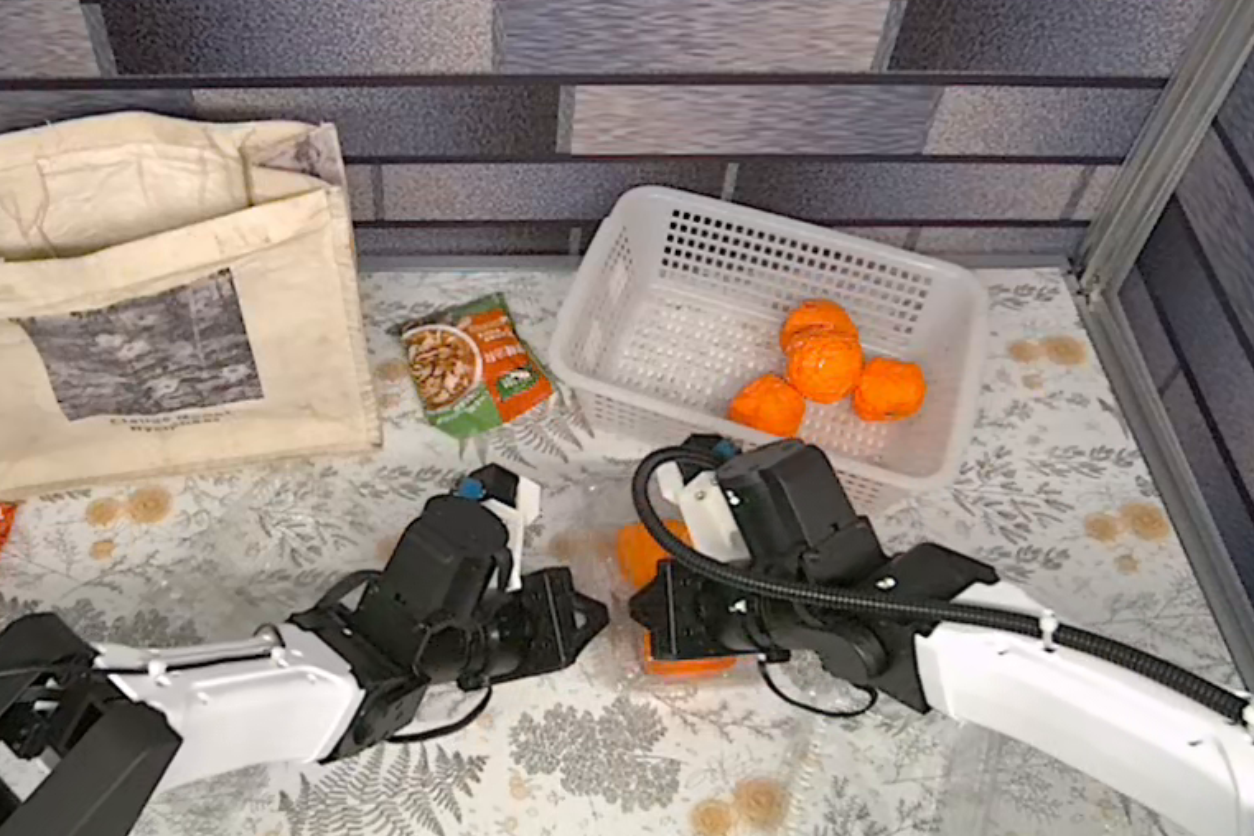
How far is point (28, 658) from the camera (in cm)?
50.5
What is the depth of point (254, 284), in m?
0.928
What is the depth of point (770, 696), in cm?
75.9
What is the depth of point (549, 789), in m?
0.897
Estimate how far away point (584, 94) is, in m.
1.134
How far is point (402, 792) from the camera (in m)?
0.894
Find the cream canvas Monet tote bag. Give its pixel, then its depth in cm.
(86, 299), 87.1 cm
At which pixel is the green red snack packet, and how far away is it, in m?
(472, 366), 1.125 m
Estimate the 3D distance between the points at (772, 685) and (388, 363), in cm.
52.5
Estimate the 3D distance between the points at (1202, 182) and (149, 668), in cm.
106.3
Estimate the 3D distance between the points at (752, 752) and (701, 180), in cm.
57.4
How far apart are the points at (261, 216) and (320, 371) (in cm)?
17.9
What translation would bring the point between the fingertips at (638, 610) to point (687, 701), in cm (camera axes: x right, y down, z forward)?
4.8, 8.4, 6.4
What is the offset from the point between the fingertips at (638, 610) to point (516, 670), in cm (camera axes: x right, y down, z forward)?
-9.2, 2.7, -6.7
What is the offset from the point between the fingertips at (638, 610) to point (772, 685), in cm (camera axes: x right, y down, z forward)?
6.9, 2.5, -11.4
